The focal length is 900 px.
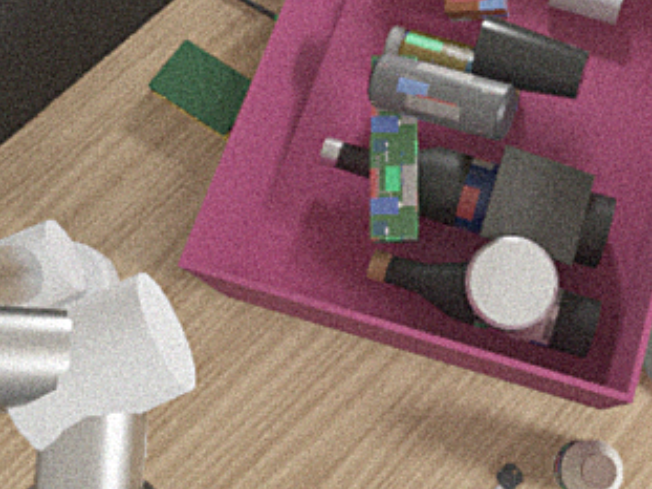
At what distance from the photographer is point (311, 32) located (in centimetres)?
93.6

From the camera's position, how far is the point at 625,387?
2.455ft

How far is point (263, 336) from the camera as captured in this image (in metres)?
0.958

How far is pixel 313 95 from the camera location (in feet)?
3.293

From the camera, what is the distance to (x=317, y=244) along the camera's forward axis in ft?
3.173

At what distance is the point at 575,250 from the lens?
0.867 m

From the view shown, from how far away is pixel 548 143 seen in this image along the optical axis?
0.955 m

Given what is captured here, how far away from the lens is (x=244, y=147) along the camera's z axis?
33.61 inches

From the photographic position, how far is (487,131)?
2.647 feet
